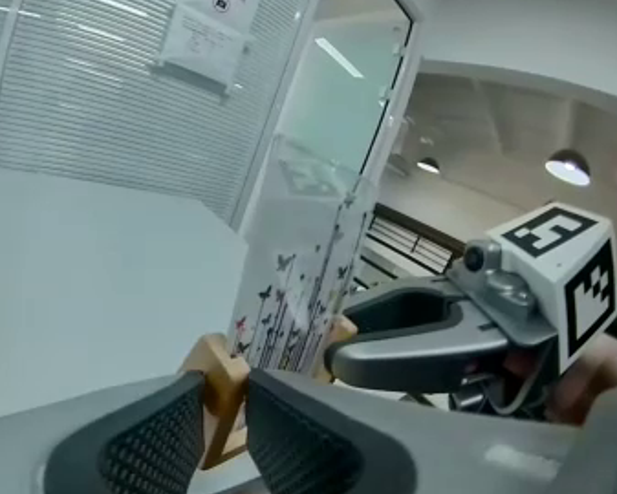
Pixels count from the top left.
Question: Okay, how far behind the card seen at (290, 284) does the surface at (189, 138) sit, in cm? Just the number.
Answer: 87.4

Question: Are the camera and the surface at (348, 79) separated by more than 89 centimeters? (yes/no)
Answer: Yes

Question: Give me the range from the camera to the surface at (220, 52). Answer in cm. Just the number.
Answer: 91.4

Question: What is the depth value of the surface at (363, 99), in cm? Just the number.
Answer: 190.0

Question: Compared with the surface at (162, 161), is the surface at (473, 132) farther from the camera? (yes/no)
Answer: Yes

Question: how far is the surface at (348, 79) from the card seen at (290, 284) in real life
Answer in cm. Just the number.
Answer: 222.1

